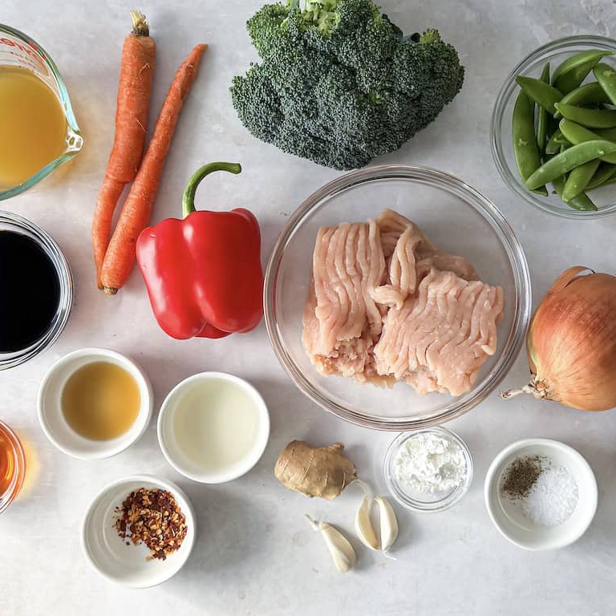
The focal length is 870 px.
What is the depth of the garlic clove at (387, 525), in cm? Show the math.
Edges: (383, 497), (388, 552)
Actual size ~ 4.5 cm
Apparent size = sqrt((388 - 383)**2 + (552 - 497)**2) = 55 px
Depth = focal length * actual size / apparent size = 870 * 4.5 / 55 = 71.2 cm
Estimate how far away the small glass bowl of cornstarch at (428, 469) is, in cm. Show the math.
Edges: (383, 468), (473, 468)
Actual size ~ 7.2 cm
Apparent size = 473 - 383 = 90 px
Depth = focal length * actual size / apparent size = 870 * 7.2 / 90 = 69.6 cm
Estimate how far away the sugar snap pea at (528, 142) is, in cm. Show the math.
Edges: (518, 94), (530, 175)
Actual size ~ 6.2 cm
Apparent size = sqrt((530 - 518)**2 + (175 - 94)**2) = 82 px
Depth = focal length * actual size / apparent size = 870 * 6.2 / 82 = 65.8 cm
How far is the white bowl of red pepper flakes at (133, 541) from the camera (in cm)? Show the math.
Edges: (80, 532), (196, 532)
Actual size ~ 9.3 cm
Apparent size = 196 - 80 = 116 px
Depth = focal length * actual size / apparent size = 870 * 9.3 / 116 = 69.8 cm
